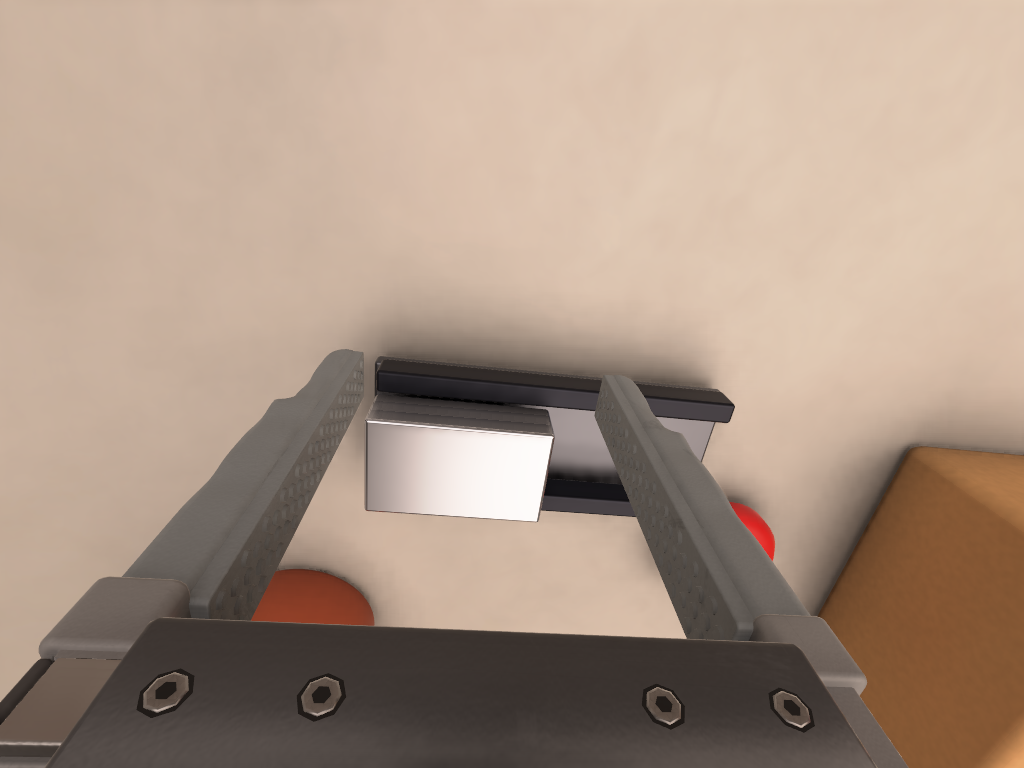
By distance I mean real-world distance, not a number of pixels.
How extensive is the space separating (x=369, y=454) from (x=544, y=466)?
0.084 meters

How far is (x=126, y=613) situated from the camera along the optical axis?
64 millimetres

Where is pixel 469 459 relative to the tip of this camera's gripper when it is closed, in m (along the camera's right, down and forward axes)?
(-0.011, 0.036, 0.066)

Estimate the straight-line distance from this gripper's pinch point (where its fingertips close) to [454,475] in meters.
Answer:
0.085

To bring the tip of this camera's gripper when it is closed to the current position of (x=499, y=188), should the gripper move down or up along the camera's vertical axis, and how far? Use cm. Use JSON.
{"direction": "up", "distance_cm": 9.8}

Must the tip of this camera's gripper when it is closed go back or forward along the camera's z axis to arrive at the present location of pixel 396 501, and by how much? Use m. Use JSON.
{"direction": "forward", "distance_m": 0.075}

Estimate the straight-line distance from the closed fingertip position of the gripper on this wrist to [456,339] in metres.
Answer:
0.111

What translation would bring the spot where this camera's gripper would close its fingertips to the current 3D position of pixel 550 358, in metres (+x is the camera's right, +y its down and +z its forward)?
(0.032, -0.015, 0.113)

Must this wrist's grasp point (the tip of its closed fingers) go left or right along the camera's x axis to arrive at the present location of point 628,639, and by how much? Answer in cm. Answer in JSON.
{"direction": "right", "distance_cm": 2.4}

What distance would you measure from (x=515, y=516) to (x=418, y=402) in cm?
7.7

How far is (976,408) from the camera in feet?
1.016

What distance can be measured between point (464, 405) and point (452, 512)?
55mm

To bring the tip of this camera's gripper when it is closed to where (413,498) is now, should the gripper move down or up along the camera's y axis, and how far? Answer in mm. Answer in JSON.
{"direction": "down", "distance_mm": 57}

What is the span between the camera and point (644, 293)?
26.7 cm

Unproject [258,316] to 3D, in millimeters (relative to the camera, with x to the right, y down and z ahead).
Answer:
(-137, -37, 262)

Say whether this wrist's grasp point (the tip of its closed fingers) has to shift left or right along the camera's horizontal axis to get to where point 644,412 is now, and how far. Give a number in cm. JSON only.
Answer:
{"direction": "right", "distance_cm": 4.9}

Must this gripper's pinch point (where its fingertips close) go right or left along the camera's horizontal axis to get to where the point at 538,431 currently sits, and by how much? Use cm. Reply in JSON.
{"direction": "right", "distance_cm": 2.2}

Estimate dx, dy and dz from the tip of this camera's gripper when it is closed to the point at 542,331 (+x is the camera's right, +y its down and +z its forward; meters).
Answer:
(0.027, -0.030, 0.106)

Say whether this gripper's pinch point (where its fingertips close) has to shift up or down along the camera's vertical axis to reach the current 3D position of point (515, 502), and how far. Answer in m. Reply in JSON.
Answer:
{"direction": "down", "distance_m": 0.060}

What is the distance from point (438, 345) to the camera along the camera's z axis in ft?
0.900
